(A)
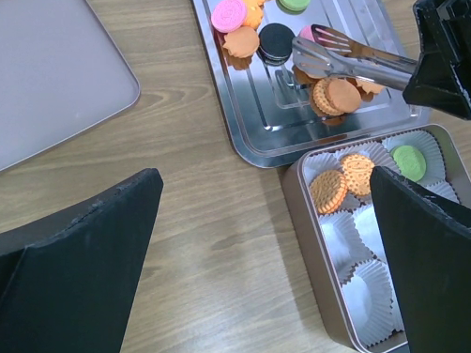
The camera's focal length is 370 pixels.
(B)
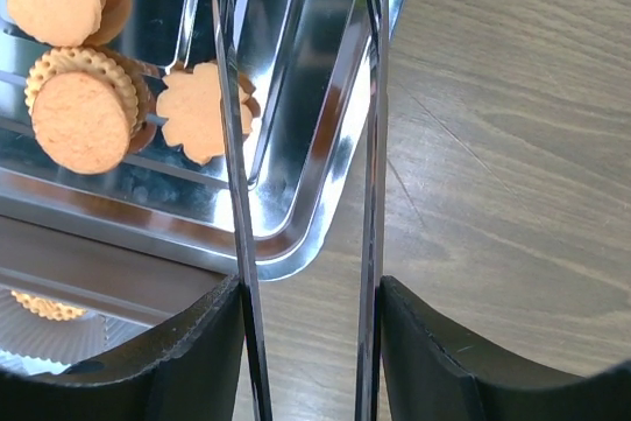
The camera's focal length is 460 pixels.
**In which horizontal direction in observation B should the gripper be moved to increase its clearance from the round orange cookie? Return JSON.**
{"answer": "right"}

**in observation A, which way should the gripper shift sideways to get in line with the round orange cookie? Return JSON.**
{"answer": "right"}

